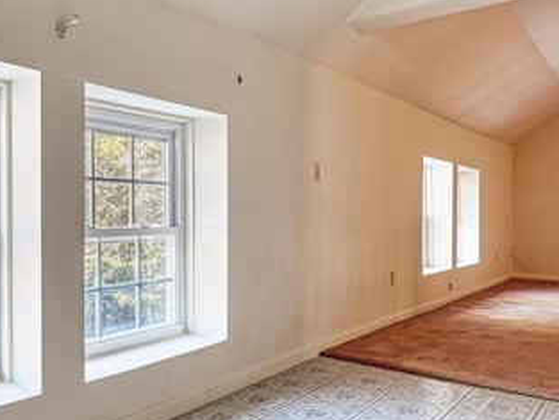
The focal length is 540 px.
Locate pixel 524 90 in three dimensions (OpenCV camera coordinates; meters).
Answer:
(3.01, -1.51, 7.56)

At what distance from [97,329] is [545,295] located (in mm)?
6707

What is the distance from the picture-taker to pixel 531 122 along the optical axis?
9.08 meters

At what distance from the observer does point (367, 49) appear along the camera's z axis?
14.5ft

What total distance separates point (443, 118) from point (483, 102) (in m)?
0.63

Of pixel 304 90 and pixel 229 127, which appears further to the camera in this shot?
pixel 304 90

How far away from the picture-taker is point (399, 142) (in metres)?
5.51

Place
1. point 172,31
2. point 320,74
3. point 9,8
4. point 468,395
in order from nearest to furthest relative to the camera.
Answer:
point 9,8
point 172,31
point 468,395
point 320,74

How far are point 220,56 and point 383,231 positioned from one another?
257 centimetres

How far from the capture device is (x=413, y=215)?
5.78 m

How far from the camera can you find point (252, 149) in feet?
11.5

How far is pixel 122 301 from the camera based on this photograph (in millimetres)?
2970

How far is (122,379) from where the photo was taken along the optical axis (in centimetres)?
256

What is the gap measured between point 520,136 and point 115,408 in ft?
28.4

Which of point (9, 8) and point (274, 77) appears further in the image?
point (274, 77)

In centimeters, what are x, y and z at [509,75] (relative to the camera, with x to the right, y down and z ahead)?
(255, -152, 680)

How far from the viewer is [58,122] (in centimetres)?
226

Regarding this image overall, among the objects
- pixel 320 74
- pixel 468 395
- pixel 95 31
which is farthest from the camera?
pixel 320 74

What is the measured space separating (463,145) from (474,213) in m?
1.29

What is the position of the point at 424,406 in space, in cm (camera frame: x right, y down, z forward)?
(80, 112, 326)

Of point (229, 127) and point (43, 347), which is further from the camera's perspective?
point (229, 127)

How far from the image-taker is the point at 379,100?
16.8 feet

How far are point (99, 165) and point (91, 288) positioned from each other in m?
0.67
